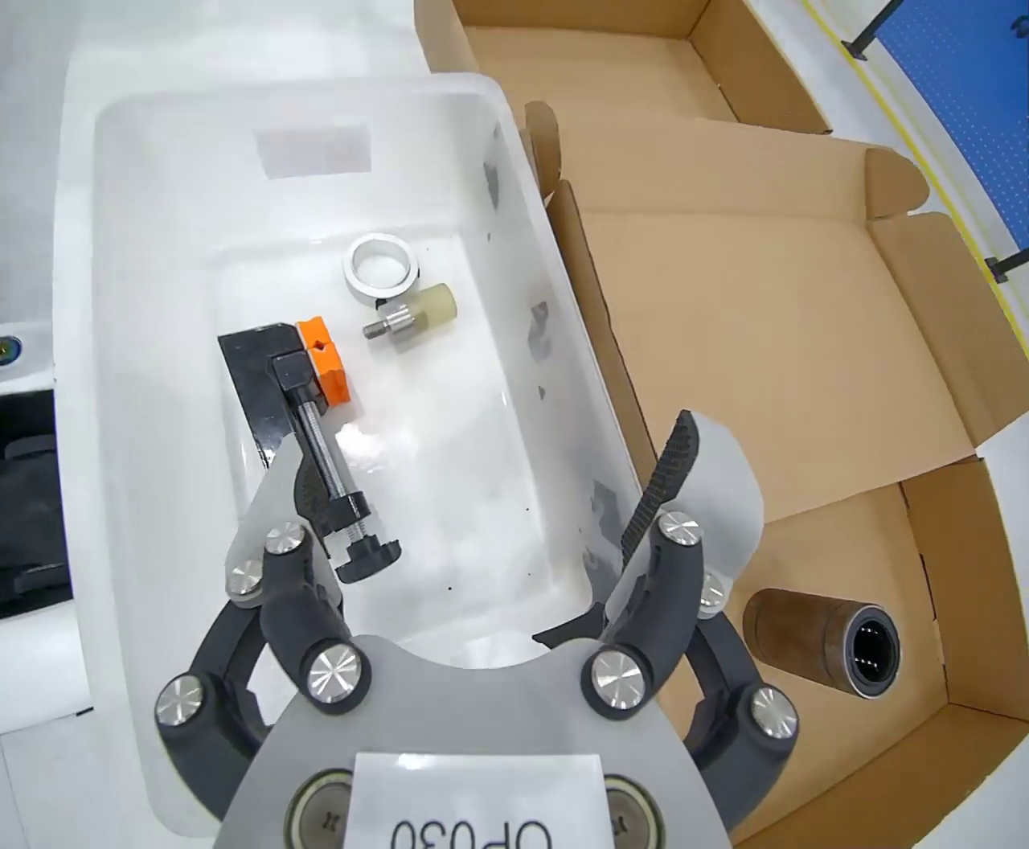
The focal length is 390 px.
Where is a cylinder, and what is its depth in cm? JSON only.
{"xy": [820, 643], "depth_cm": 20.4}
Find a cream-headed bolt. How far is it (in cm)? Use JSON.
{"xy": [416, 315], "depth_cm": 24.0}
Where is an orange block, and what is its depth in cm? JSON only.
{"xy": [326, 362], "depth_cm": 19.2}
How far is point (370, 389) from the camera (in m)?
0.239
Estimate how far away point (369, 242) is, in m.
0.252
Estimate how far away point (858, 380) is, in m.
0.240
